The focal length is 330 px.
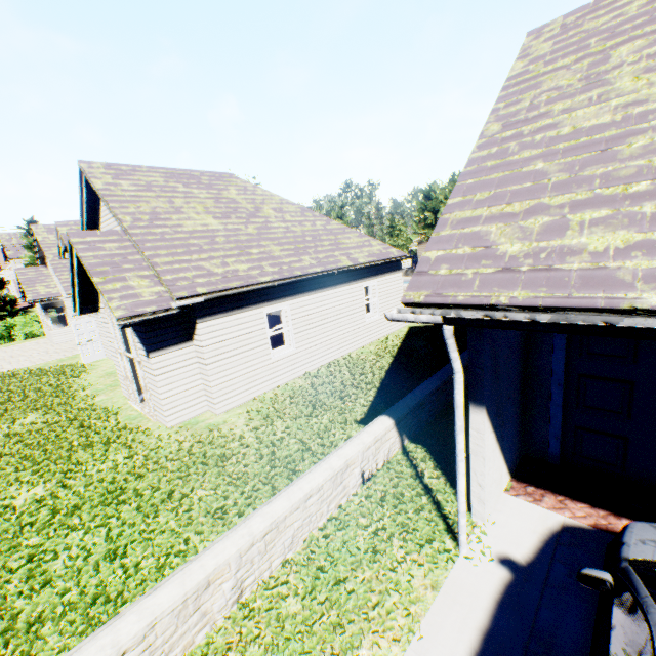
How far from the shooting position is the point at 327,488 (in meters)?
5.17

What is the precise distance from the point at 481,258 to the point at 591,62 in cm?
398

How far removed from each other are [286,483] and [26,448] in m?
7.45

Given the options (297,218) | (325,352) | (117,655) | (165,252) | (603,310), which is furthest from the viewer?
(297,218)

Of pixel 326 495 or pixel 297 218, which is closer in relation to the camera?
pixel 326 495

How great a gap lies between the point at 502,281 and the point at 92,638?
5307 mm

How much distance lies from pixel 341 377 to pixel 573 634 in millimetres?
7799

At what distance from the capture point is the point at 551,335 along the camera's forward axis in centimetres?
536

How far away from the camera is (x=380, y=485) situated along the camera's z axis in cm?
584

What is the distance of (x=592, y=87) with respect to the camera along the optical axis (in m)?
4.43

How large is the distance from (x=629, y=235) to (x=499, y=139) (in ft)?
9.17

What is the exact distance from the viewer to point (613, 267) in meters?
2.80

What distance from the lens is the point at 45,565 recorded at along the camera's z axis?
5.04m

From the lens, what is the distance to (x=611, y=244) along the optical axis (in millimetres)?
2930

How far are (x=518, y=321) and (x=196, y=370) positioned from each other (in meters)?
8.42

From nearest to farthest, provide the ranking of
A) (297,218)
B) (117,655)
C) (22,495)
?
(117,655) < (22,495) < (297,218)

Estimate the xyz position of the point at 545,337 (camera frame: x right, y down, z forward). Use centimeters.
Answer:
(360, 16, 542)

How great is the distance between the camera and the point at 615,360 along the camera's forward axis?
4918 millimetres

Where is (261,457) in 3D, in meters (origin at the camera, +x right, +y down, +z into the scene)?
(-1.40, 2.75, 6.96)

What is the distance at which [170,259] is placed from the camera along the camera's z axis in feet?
29.0

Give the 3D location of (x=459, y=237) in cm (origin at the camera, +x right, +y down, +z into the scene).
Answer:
(163, -112, 405)

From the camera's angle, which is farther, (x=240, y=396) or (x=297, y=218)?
(x=297, y=218)

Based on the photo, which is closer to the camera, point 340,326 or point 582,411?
point 582,411
